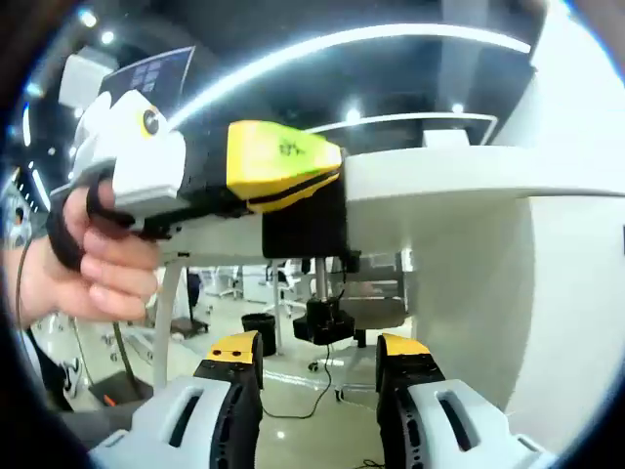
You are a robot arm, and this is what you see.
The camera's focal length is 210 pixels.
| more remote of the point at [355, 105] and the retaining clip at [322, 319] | point at [355, 105] |
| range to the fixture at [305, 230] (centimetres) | 10.5 |
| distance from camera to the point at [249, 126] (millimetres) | 70 |
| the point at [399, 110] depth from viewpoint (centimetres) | 268.0 |
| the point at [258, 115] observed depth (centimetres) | 278.4 |
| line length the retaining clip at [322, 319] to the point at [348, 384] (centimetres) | 104.6 |
